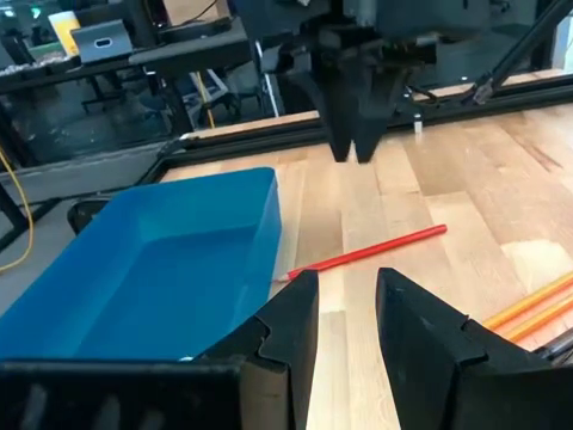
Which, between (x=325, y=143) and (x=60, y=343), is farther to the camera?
(x=325, y=143)

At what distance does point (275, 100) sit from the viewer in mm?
949

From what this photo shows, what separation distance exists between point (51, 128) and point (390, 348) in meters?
4.15

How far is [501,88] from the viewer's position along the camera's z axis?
1.964 ft

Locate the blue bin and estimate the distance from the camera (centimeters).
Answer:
[145,256], 44.5 centimeters

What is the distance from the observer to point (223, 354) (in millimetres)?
61

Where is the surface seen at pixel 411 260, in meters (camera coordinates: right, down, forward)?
(0.112, 0.041, 0.339)

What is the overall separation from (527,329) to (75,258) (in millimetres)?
378

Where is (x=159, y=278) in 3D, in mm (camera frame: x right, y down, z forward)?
(-129, 65, 403)

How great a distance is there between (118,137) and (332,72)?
3.55 metres

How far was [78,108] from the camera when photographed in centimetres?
358.5

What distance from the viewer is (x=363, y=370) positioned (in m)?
0.26

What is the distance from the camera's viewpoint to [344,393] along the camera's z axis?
248 mm

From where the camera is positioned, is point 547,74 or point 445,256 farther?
point 547,74

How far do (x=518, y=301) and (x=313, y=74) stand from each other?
23.0 cm

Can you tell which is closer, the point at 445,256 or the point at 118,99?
the point at 445,256

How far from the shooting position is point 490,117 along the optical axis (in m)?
0.56

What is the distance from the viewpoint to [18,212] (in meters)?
2.60
